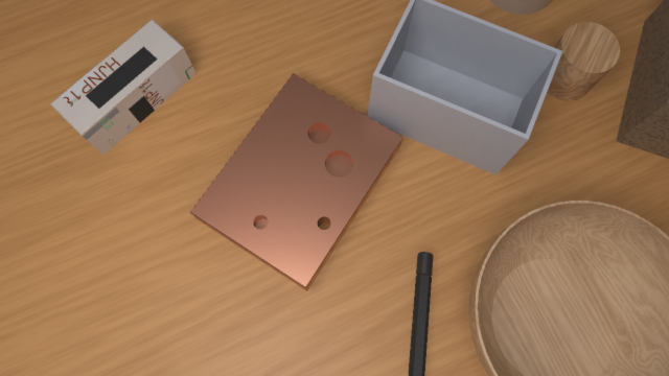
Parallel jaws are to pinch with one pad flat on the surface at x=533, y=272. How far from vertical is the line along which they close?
0 degrees
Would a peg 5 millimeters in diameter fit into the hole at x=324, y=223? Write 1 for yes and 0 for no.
1
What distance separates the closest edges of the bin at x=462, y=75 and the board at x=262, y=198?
5 millimeters
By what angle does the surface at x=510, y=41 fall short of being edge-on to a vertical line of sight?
1 degree
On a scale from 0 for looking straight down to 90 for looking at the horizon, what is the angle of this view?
17 degrees
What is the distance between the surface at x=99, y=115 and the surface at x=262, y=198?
115 millimeters
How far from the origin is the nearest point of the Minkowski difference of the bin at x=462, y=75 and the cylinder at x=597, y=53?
16 millimeters
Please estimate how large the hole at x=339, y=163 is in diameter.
19 millimeters
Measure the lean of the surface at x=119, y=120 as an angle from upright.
0 degrees
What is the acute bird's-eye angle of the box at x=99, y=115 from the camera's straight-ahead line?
43 degrees
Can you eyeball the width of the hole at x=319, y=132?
15 millimeters
